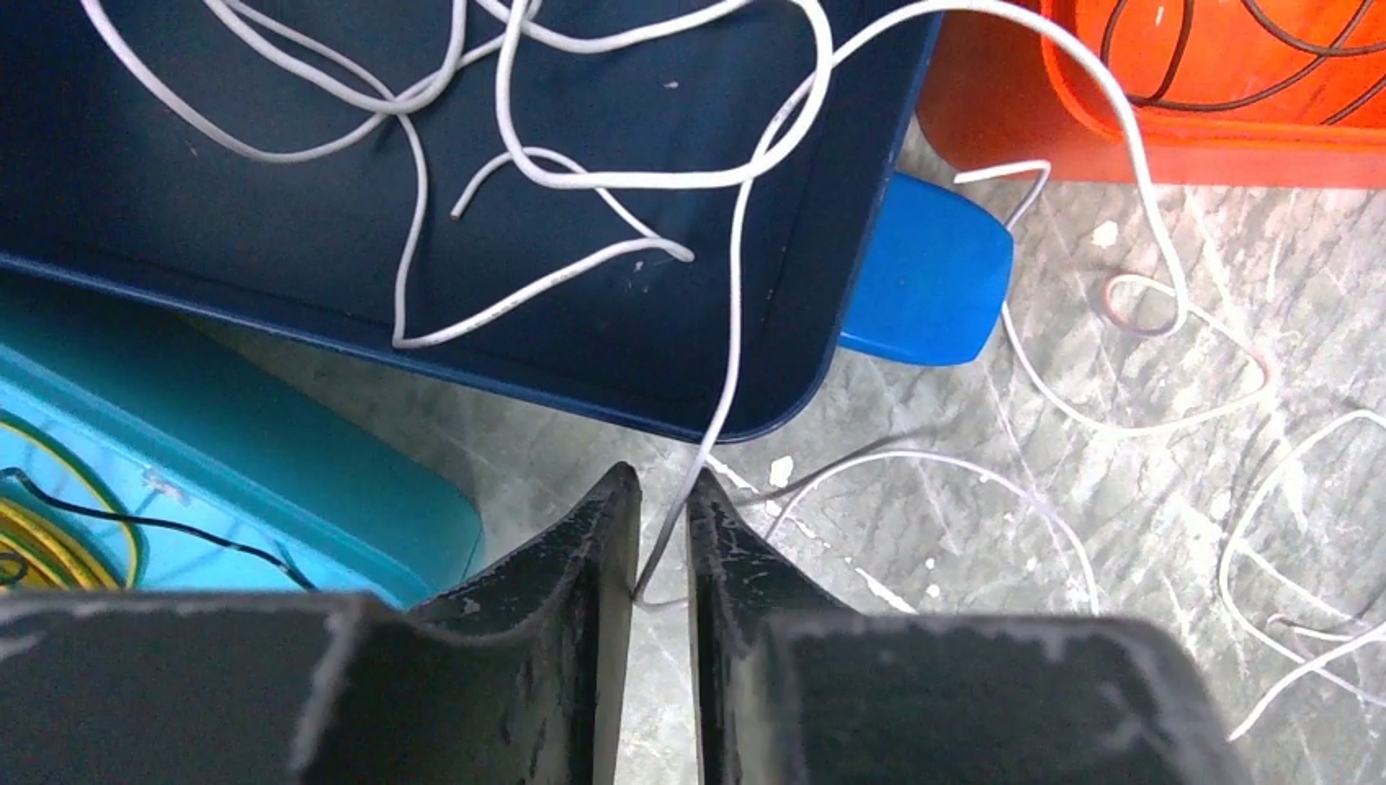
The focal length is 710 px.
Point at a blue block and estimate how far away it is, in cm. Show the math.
Pixel: (924, 270)
Endpoints: (906, 364), (959, 196)
Apparent size = sqrt((959 - 906)^2 + (364 - 196)^2) = 176 px
Physical size: about 4.1 cm
Depth = focal length * physical size / apparent size = 710 * 4.1 / 176 = 16.5 cm
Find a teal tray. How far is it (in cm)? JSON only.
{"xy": [245, 475], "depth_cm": 12.3}
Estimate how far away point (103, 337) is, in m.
0.133
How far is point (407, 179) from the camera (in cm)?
16.3
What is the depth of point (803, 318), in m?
0.146
